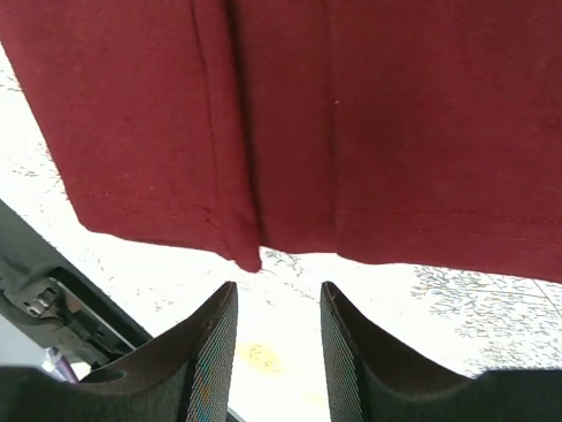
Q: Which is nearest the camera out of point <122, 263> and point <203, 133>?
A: Point <203, 133>
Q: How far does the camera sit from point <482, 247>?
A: ~149 mm
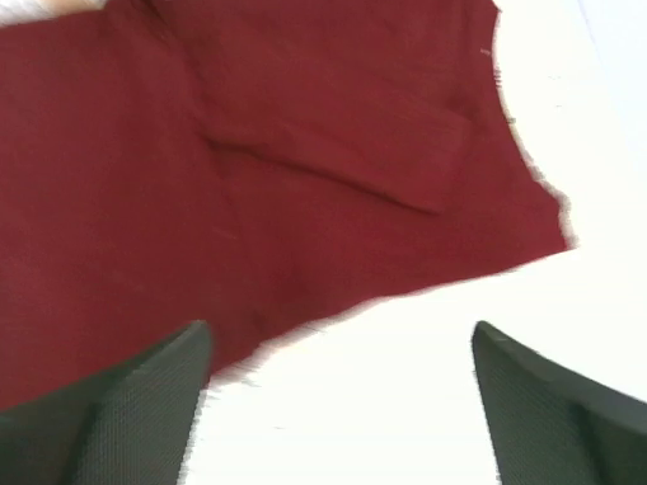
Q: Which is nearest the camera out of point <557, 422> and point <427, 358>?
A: Point <557, 422>
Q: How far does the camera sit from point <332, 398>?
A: ~323 mm
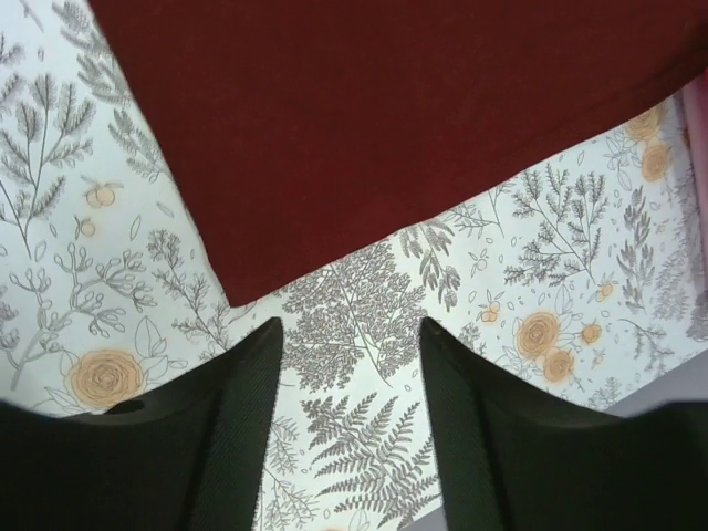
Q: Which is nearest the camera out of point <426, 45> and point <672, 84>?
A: Point <426, 45>
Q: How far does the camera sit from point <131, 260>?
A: ~238 mm
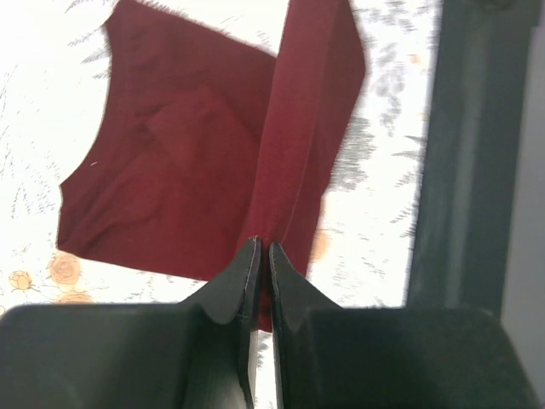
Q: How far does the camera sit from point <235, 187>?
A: ~328 mm
